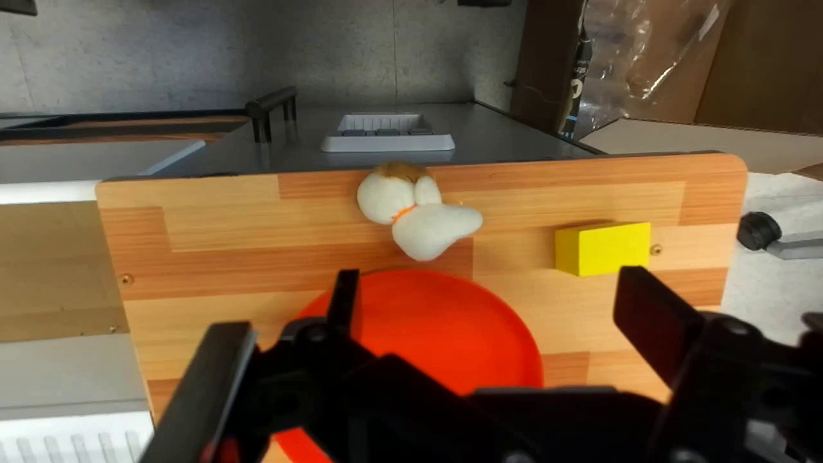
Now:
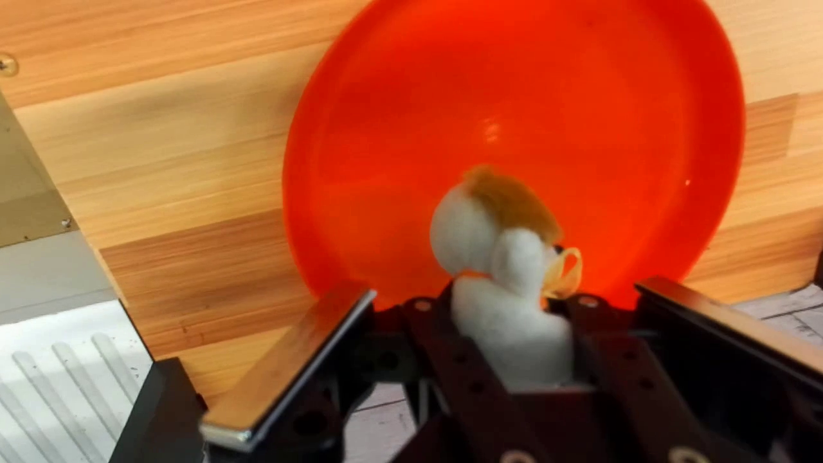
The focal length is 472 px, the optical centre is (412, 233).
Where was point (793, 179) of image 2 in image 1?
hidden
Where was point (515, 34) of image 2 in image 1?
[417, 302]
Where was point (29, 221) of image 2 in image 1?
[87, 324]
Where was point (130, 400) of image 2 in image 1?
out of view
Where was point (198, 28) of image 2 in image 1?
[239, 277]
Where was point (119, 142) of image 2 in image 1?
[178, 326]
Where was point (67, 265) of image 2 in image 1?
[113, 369]
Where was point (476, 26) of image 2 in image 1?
[394, 295]
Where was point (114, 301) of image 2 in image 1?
[146, 411]
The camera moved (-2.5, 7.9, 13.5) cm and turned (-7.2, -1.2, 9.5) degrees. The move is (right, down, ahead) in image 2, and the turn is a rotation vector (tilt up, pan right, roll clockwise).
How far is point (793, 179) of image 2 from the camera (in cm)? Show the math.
Same point in image 1: hidden, so can't triangulate
Depth by eye ≈ 21.9 cm
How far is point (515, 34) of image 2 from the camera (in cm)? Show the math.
Same point in image 1: (417, 302)
Lens distortion: small
Corrected for the turn = (417, 302) rotated by (7.2, 1.2, -9.5) degrees = (433, 240)
Disparity in y = 240 - 34 = 206 px
Pixels from centre = 240 - 233 = 7 px
Depth = (focal length * move down - pixels from centre * move ahead) / disparity = (472 * 7.9 - 7 * 13.5) / 206 = (3728.8 - 94.5) / 206 = 3634.3 / 206 = 17.6 cm
